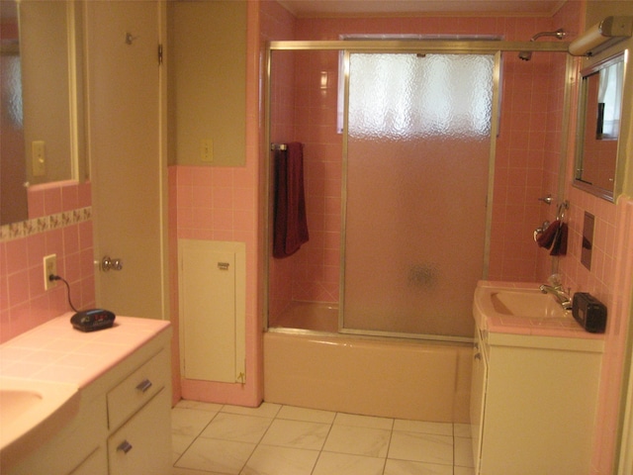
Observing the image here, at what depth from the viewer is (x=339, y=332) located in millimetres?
3410

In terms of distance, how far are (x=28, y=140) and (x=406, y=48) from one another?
5.88 feet

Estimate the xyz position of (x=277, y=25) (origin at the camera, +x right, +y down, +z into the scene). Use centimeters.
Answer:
(-22, -118, 362)

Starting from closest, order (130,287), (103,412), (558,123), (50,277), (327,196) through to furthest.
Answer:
(103,412) < (50,277) < (130,287) < (558,123) < (327,196)

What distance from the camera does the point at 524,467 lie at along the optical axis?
2.45 metres

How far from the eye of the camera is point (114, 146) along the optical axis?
106 inches

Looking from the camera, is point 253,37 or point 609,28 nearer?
point 609,28

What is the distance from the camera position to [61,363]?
1.82m

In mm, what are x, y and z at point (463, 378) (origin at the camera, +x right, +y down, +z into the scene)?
(725, 696, 3203)

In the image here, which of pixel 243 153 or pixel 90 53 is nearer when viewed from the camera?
pixel 90 53

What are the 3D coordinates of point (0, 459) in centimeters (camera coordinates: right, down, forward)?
(-66, 46, 135)

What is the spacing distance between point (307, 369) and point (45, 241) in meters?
1.65

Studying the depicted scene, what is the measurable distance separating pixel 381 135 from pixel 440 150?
0.30m

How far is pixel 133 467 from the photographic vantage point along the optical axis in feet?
6.62

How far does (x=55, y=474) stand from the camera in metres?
1.61

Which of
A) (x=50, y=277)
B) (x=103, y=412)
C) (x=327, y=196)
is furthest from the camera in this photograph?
(x=327, y=196)

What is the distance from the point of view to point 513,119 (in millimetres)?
3912

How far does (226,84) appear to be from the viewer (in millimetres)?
3201

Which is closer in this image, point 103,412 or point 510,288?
point 103,412

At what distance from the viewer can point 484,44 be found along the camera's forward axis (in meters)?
3.03

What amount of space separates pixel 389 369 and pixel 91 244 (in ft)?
5.27

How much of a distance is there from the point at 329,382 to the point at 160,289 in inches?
38.9

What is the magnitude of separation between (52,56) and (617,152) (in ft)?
6.69
